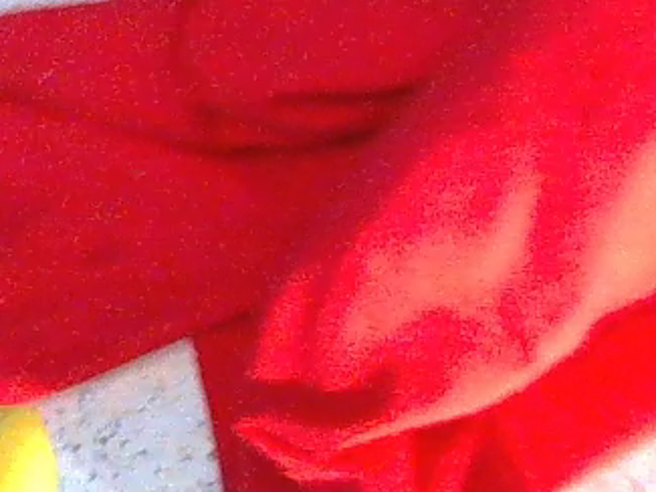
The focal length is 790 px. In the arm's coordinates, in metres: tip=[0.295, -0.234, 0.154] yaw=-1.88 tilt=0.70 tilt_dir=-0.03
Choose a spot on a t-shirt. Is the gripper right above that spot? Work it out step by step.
T-shirt: at (558, 190)
Where the gripper would land: (500, 393)
Offset right in the image ≈ 0.015 m
Offset up in the image ≈ 0.046 m
Image right, in the arm's axes = (cos(yaw), sin(yaw)) = (cos(-1.88), sin(-1.88)) = (-0.304, -0.953)
Image up, in the arm's axes = (-sin(yaw), cos(yaw)) = (0.953, -0.304)
Move = offset right · image right + offset up · image up = 0.015 · (-0.304, -0.953) + 0.046 · (0.953, -0.304) = (0.039, -0.028) m
Goal = tip + move = (0.295, -0.234) + (0.039, -0.028) = (0.334, -0.262) m
Length of the move = √(0.039² + (-0.028)²) = 0.048 m
Lined up (within 0.02 m)? 0.048 ≥ 0.02, so no
